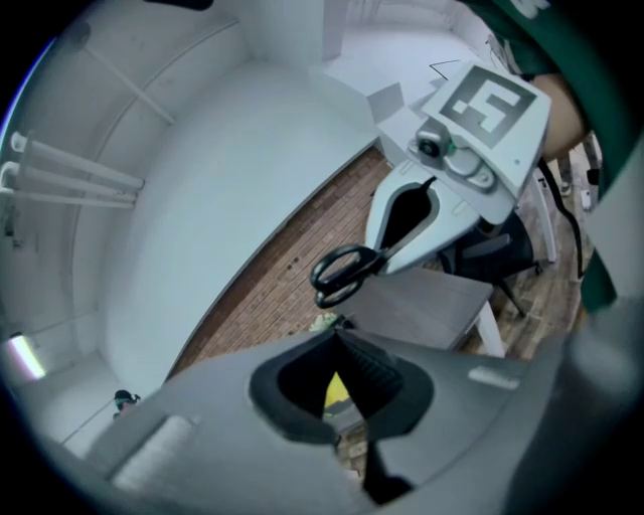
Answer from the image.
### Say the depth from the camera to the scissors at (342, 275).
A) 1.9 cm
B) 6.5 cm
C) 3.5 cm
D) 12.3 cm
D) 12.3 cm

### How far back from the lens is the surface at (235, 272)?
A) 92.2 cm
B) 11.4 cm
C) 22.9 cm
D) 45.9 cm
A) 92.2 cm

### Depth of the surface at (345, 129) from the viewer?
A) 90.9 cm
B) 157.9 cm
A) 90.9 cm

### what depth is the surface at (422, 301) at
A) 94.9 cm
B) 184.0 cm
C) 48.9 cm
C) 48.9 cm

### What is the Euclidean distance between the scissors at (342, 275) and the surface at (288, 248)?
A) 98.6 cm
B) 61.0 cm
A) 98.6 cm

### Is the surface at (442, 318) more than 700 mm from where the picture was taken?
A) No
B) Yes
A) No

